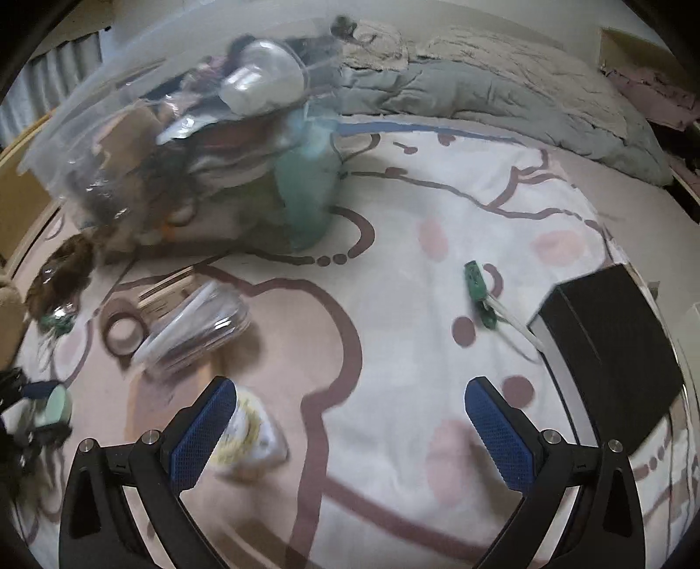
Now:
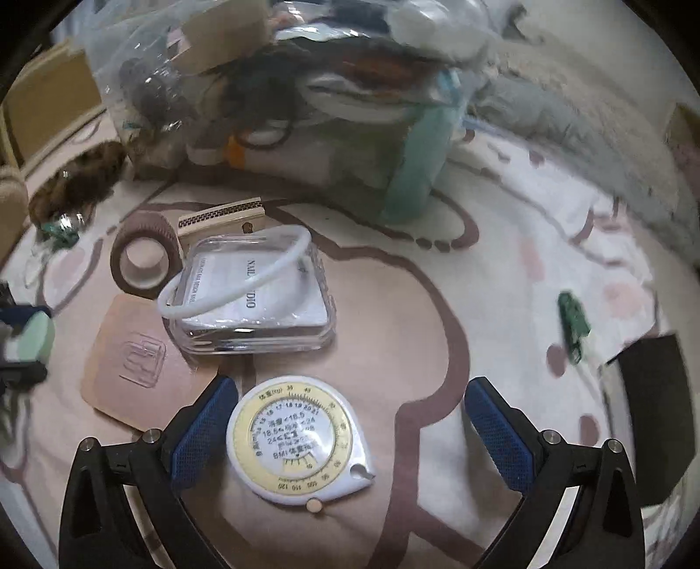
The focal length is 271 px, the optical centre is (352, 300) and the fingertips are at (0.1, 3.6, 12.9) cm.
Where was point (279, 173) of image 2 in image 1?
[202, 238]
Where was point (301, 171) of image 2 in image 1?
[216, 232]
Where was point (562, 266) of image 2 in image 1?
[476, 235]
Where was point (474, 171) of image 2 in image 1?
[377, 174]
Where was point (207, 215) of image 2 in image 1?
[157, 288]
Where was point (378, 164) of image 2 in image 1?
[274, 206]
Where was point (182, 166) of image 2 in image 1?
[137, 247]
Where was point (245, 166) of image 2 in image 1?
[177, 239]
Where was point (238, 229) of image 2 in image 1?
[178, 295]
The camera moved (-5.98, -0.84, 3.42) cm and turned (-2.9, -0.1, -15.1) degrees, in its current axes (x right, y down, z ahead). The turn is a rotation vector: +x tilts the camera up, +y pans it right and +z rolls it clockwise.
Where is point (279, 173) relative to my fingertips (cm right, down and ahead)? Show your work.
In image 1: (202, 238)
Lens distortion: too large to triangulate
Estimated depth ≈ 17.3 cm
Right of the camera ≈ -5.2 cm
Down from the camera ≈ -9.1 cm
From the fingertips = (right, down, depth) - fingertips = (-5.2, -9.1, 17.3) - (0.1, 3.6, 12.9) = (-5.3, -12.7, 4.4) cm
Between the fingers? no
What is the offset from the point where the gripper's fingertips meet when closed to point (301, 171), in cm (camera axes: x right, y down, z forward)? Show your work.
In image 1: (216, 232)
Lens distortion: too large to triangulate
Estimated depth ≈ 16.8 cm
Right of the camera ≈ -3.5 cm
Down from the camera ≈ -8.9 cm
From the fingertips = (right, down, depth) - fingertips = (-3.5, -8.9, 16.8) - (0.1, 3.6, 12.9) = (-3.6, -12.5, 3.9) cm
Between the fingers? no
